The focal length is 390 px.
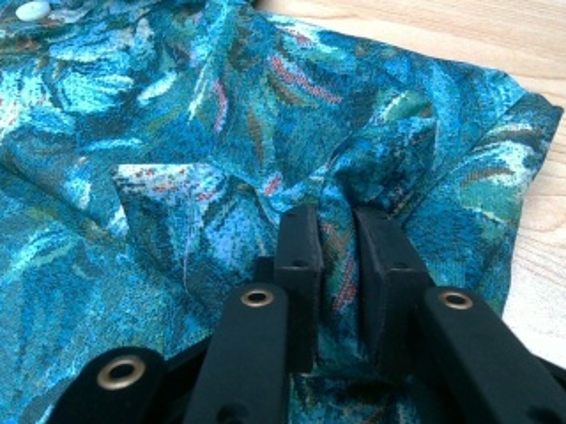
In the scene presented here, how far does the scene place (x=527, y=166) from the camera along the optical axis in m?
0.091

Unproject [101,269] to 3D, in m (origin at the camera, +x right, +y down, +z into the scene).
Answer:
(-0.044, 0.014, 0.096)

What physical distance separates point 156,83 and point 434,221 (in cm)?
9.8

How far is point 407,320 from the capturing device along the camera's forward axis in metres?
0.070

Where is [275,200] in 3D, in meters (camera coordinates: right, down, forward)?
(-0.002, -0.003, 0.098)

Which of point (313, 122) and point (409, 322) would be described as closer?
point (409, 322)

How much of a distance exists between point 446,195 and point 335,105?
1.69 inches

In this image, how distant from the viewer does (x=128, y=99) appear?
0.404 ft

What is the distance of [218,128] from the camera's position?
0.116 m

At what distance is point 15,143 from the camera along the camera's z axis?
0.106 m

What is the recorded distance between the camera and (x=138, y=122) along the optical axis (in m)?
0.116

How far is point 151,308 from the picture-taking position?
90mm

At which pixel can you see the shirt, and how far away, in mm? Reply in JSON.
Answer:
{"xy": [145, 133], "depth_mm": 113}

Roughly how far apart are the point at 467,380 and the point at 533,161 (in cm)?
6.6

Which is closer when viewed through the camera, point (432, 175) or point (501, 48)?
point (432, 175)

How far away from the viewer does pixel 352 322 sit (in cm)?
8.0

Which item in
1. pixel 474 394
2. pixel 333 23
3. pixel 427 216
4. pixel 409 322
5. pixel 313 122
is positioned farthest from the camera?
pixel 333 23
